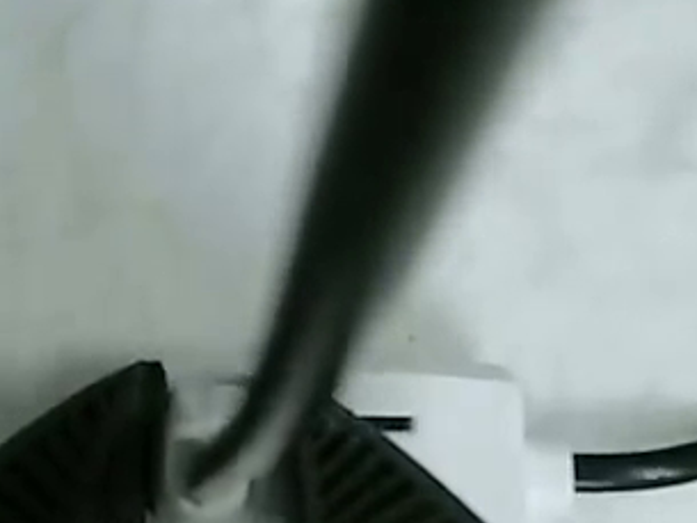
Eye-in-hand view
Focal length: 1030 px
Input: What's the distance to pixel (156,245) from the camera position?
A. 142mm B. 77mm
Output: A
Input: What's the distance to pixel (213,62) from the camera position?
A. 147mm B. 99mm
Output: A
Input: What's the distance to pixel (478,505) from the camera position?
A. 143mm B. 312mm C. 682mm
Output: A
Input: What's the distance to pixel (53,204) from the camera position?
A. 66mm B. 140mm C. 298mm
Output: B
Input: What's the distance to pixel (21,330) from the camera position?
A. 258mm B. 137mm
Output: B
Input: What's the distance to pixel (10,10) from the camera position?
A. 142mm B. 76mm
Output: A
